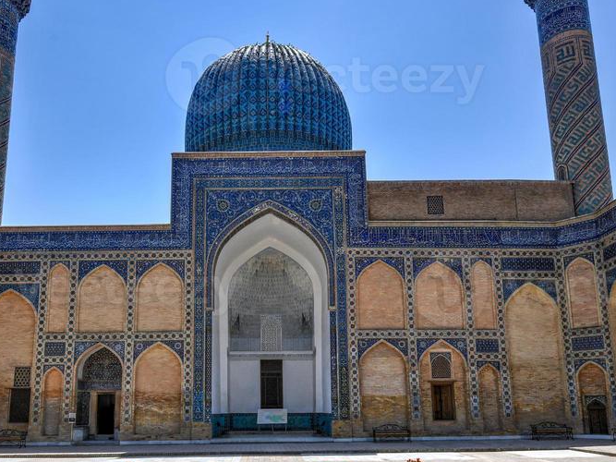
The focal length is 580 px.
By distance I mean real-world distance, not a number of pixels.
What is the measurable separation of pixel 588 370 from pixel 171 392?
1460 centimetres

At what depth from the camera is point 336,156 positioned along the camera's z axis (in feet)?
74.5

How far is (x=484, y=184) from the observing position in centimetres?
2538

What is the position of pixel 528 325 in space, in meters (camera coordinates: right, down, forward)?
(7.95, 3.54, 21.35)

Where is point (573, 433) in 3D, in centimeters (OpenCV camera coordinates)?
(908, 702, 1971)

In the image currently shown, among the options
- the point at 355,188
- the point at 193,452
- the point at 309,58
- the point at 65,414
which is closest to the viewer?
the point at 193,452

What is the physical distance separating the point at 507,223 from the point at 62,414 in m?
17.6

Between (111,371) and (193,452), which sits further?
(111,371)

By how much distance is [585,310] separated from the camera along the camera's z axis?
21012 mm

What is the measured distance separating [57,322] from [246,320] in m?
9.11

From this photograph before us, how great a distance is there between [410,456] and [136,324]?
10.9 meters

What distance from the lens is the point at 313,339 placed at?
948 inches

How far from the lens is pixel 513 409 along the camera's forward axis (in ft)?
66.6

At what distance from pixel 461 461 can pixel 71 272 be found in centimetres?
1484

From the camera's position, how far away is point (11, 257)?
20.5 meters

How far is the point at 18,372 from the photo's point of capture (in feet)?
63.2

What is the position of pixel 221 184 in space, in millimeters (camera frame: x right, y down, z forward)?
(-3288, -1622, 21804)

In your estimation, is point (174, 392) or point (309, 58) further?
point (309, 58)

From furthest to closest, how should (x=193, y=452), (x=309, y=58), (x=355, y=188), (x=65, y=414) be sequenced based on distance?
(x=309, y=58), (x=355, y=188), (x=65, y=414), (x=193, y=452)

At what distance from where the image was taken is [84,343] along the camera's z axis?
1981cm

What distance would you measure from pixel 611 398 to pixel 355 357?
863cm

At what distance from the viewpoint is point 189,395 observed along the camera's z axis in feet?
63.6

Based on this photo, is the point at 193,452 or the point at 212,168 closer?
the point at 193,452
